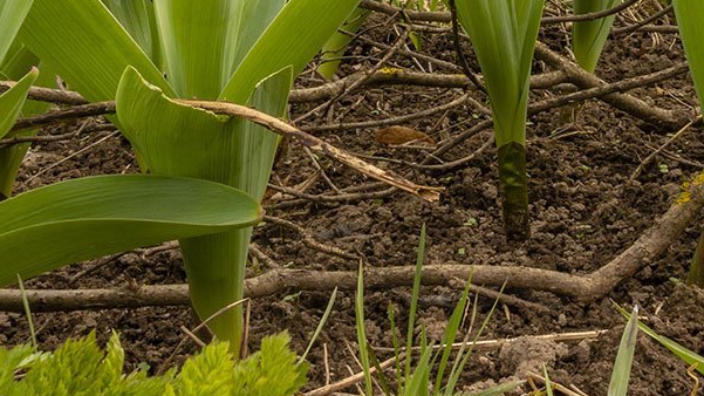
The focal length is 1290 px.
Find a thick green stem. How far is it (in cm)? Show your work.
Pixel: (218, 282)
Edges: (212, 236), (229, 348)
Apparent size = √((229 - 212)² + (348 - 236)²) = 113 px
True size ≈ 8.4 cm
Distance from the camera = focal length × true size / apparent size = 1290 × 8.4 / 113 = 95.9 cm
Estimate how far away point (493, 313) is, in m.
1.075
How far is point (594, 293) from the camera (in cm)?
108.0
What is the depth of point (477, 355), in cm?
101.7
